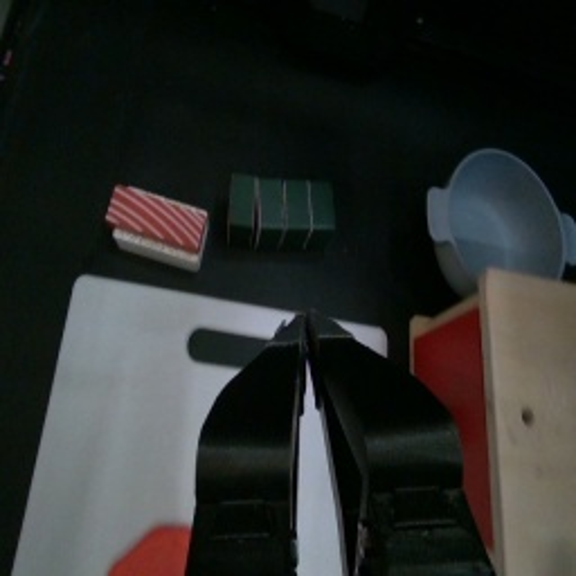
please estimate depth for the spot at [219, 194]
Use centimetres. About 32.9 centimetres from the camera.
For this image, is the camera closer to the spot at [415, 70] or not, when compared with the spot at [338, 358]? No.
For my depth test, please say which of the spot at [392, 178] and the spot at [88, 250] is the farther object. I think the spot at [392, 178].
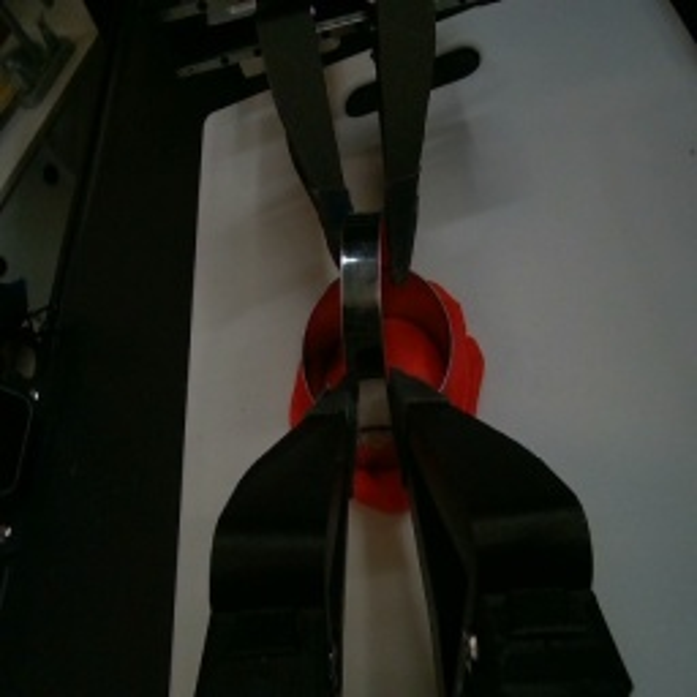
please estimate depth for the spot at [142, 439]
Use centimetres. About 21.5 centimetres from the camera.
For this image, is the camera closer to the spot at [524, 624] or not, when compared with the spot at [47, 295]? Yes.
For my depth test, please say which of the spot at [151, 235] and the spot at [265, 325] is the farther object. I think the spot at [151, 235].
